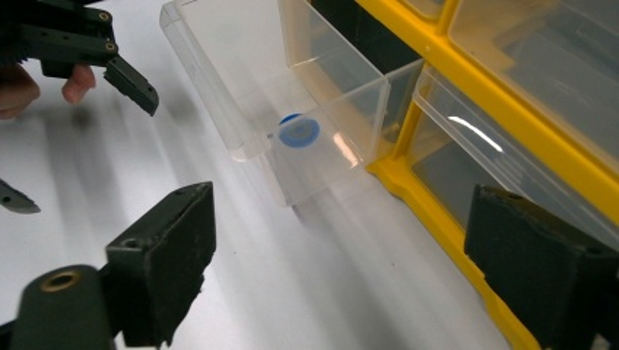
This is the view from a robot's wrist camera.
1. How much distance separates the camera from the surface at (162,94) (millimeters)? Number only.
289
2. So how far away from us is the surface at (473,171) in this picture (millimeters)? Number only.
164
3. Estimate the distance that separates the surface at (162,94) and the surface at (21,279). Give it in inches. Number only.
6.9
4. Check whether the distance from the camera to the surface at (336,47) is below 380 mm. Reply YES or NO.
YES
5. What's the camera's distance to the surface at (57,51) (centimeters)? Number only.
19.9
